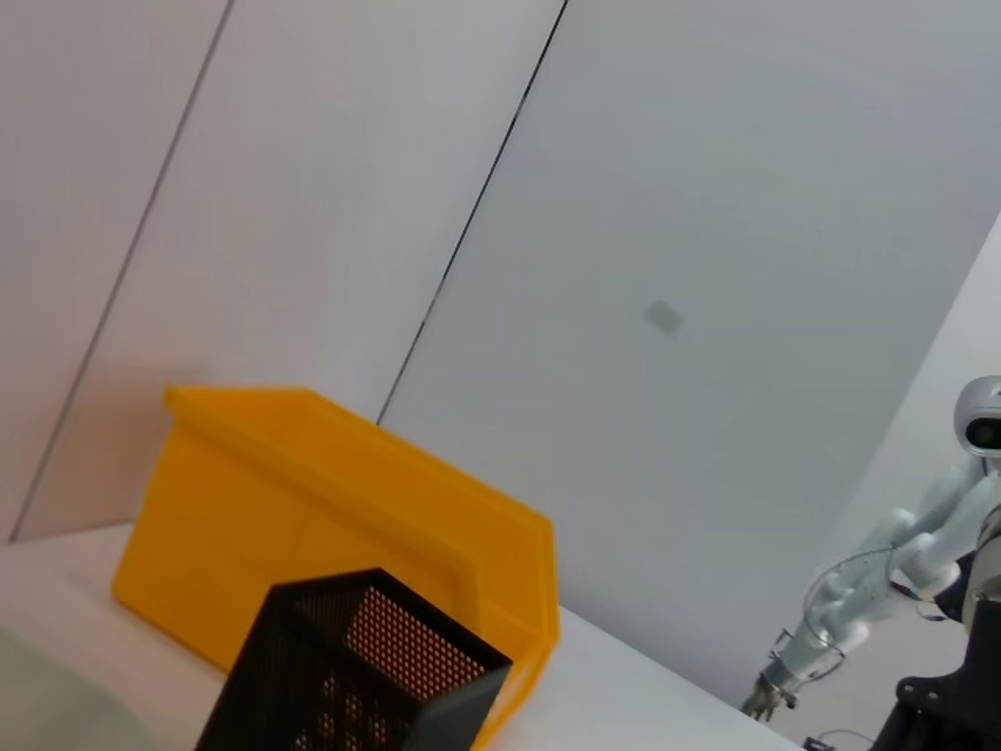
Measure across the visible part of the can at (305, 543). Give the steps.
Real size ≈ 23.8 cm
Opposite edges: (146, 493), (558, 622)
Size in pixels = √((558 − 146)² + (622 − 493)²) = 432 px
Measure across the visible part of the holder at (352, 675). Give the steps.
Real size ≈ 10.2 cm
Opposite edges: (235, 660), (510, 660)
Size in pixels = 510 − 235 = 275 px
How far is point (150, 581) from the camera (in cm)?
48.8
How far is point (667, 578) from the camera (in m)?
0.807
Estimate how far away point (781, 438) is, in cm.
78.0
